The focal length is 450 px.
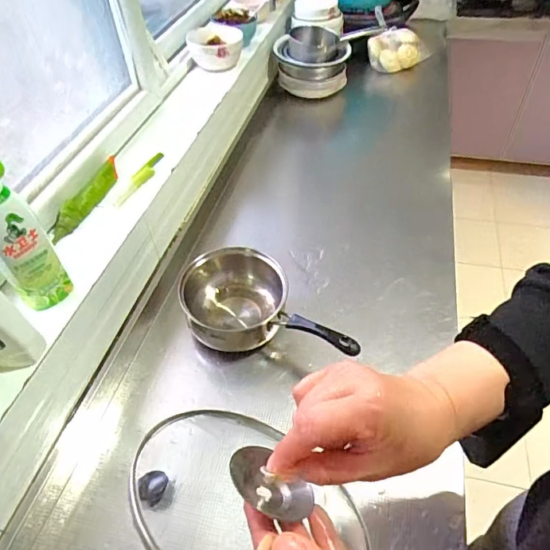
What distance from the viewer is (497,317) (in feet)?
1.16

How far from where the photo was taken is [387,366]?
690mm

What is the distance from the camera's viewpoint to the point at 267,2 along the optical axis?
4.370 ft

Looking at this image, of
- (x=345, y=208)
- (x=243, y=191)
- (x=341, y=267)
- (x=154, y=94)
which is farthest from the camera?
(x=345, y=208)

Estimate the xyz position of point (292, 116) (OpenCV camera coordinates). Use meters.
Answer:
(0.053, -0.473, 1.346)

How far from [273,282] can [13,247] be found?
383 mm

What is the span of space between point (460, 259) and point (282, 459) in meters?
1.66

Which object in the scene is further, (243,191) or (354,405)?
(243,191)

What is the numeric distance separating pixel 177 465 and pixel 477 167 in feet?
6.28

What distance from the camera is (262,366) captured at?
28.01 inches

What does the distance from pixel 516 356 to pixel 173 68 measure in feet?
3.49

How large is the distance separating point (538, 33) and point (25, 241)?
6.258 feet

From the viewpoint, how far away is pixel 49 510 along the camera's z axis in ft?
1.89

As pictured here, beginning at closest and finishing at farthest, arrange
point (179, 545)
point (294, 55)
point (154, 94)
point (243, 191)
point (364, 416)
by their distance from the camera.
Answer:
1. point (364, 416)
2. point (179, 545)
3. point (154, 94)
4. point (294, 55)
5. point (243, 191)

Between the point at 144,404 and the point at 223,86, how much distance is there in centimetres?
80.7

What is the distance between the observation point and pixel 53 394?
676mm

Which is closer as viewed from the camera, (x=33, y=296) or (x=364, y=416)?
(x=364, y=416)

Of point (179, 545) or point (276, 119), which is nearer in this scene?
point (179, 545)

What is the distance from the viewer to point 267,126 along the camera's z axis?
1.36 meters

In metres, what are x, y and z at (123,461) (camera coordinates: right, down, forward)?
(-0.221, 0.272, 0.653)

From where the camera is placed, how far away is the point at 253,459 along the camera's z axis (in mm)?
314

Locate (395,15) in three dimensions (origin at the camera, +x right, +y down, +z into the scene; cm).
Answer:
(37.7, -80.7, 140.2)

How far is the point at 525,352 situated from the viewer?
1.067 ft
